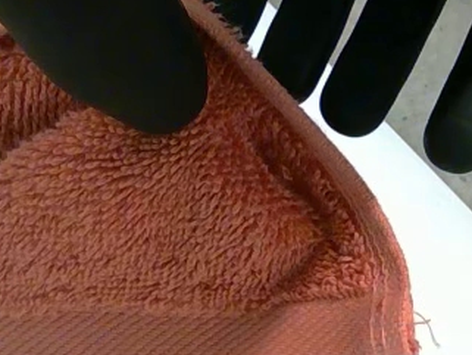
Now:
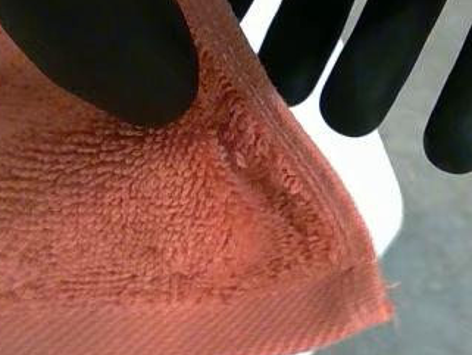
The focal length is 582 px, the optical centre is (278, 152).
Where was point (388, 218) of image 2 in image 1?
out of view
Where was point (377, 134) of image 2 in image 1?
out of view
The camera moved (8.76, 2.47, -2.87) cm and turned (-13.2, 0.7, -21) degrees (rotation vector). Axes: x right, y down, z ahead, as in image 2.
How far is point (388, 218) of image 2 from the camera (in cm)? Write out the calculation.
Match in image 1: out of view, so can't triangulate
Estimated depth ≈ 68.5 cm
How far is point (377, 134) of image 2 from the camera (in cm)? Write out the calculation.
Match in image 1: out of view, so can't triangulate
Estimated depth ≈ 71.3 cm
